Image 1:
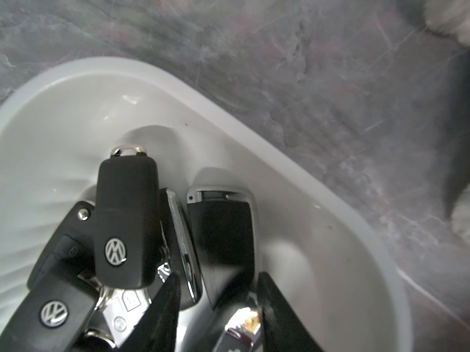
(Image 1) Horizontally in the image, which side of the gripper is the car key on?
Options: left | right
left

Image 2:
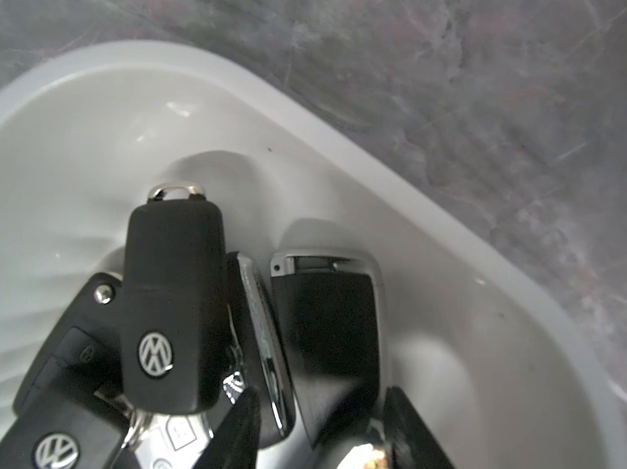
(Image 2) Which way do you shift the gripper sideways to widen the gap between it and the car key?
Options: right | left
right

